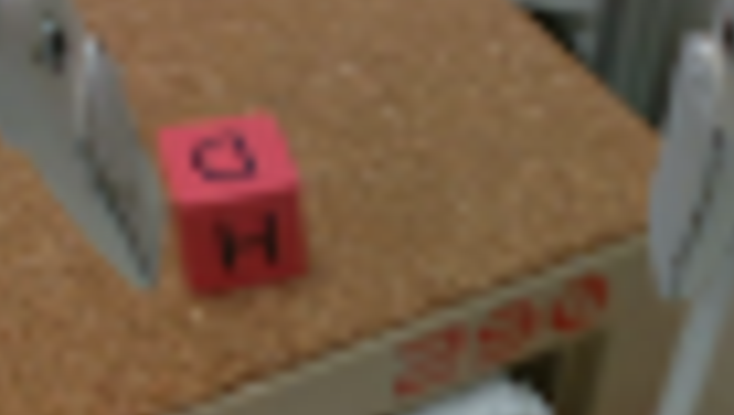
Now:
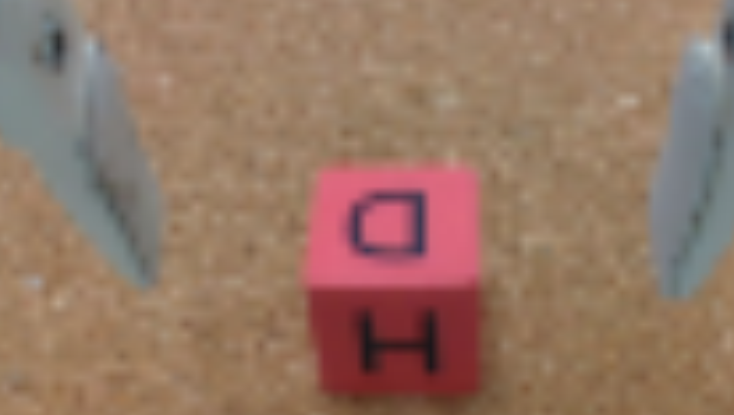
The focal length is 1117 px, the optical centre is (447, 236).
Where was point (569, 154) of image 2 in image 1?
[319, 110]
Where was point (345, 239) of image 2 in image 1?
[194, 172]
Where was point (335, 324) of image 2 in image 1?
[202, 235]
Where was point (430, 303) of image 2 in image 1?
[270, 206]
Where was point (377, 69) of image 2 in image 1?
[151, 70]
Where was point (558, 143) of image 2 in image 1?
[309, 104]
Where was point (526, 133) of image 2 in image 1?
[283, 100]
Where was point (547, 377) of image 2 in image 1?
[351, 255]
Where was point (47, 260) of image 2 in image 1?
out of view
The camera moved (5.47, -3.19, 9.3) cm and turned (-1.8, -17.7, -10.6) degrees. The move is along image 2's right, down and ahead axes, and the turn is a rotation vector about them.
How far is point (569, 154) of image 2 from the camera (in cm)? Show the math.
Same point in image 1: (319, 110)
Lens distortion: small
With the camera's turn undone = (319, 110) rotated by (1.8, 17.7, 10.6) degrees = (695, 83)
Parallax in x = 695 - 569 = 126 px
Pixels from centre = 695 - 447 = 248 px
Depth = (focal length * move right - pixels from centre * move ahead) / parallax = (1117 * 5.47 - 248 * 9.3) / 126 = (6109.99 - 2306.4) / 126 = 3803.59 / 126 = 30.2 cm
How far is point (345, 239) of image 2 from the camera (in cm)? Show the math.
Same point in image 1: (194, 172)
Lens distortion: small
With the camera's turn undone = (194, 172) rotated by (1.8, 17.7, 10.6) degrees = (560, 125)
Parallax in x = 560 - 345 = 215 px
Pixels from centre = 560 - 447 = 113 px
Depth = (focal length * move right - pixels from centre * move ahead) / parallax = (1117 * 5.47 - 113 * 9.3) / 215 = (6109.99 - 1050.9) / 215 = 5059.09 / 215 = 23.5 cm
